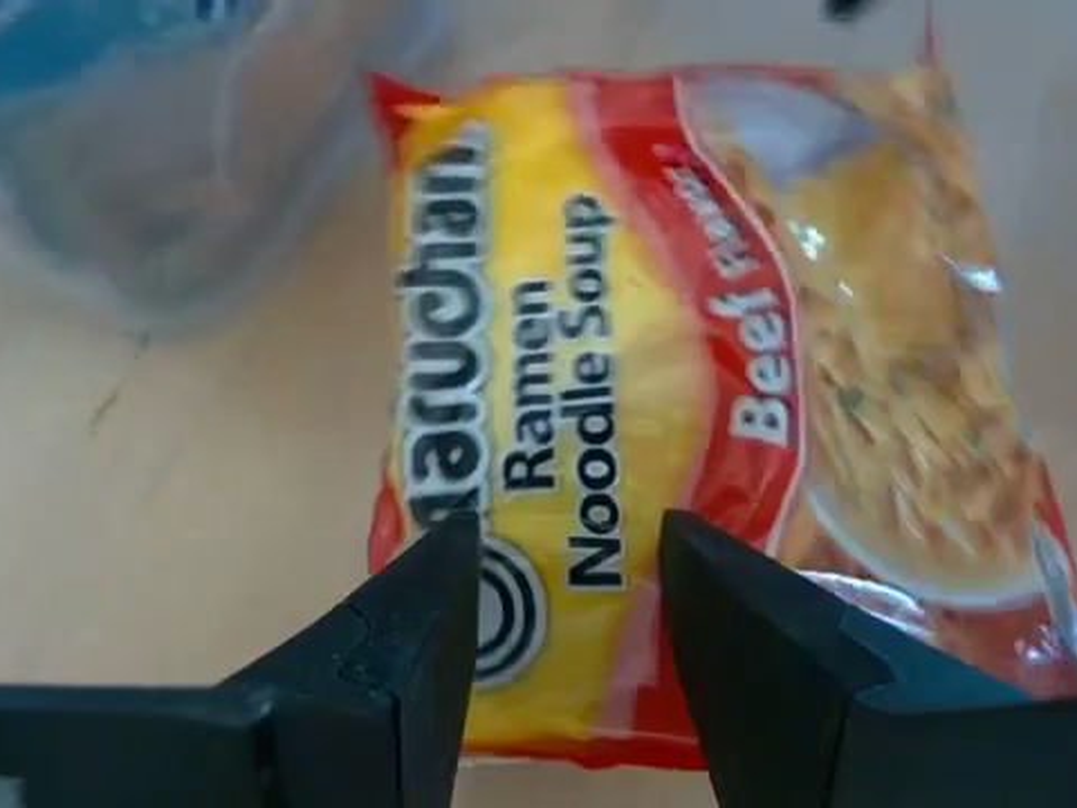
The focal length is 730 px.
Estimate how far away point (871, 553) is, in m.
0.11
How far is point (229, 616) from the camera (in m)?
0.13
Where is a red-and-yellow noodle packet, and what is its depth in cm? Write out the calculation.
Position in the image: (696, 261)
Edge pixels: (394, 432), (1010, 402)
Apparent size = √((1010 − 394)² + (432 − 402)²) = 617 px
Physical size ≈ 10.2 cm
Distance from the camera = focal length × physical size ÷ apparent size = 730 × 10.2 ÷ 617 = 12.1 cm
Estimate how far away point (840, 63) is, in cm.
17.3
